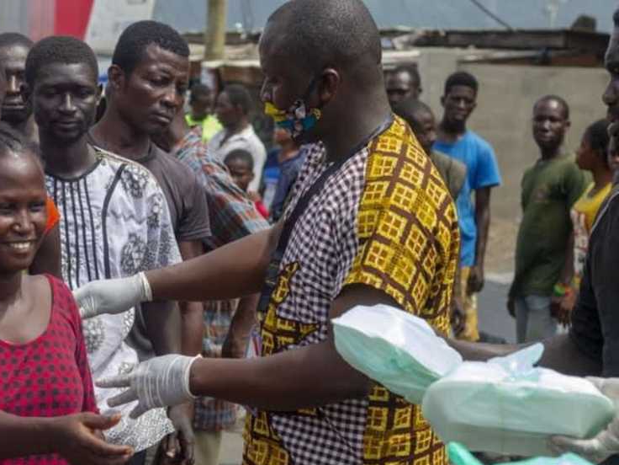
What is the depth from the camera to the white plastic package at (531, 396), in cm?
243.6
